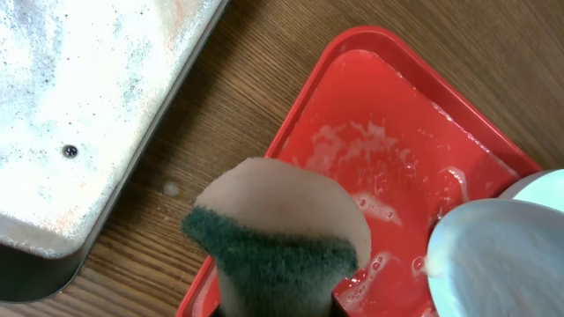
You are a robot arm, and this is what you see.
What's the depth to the spot at (92, 178)?
a. 9cm b. 18cm
-> b.
I'd like to know the distance between the spot at (143, 162) and the spot at (377, 224).
a. 139cm b. 38cm c. 73cm d. 20cm
-> d.
Tell me how far it is between the spot at (92, 178) and the spot at (393, 162).
a. 23cm b. 50cm
-> a.
Depth estimate for the spot at (393, 162), please.
a. 64cm b. 16cm c. 40cm d. 26cm
-> d.
Depth estimate for the spot at (36, 217), please.
a. 18cm b. 37cm c. 8cm
-> a.
Please compute the straight-line distance between the spot at (426, 132) and the spot at (36, 217).
a. 30cm b. 15cm
-> a.
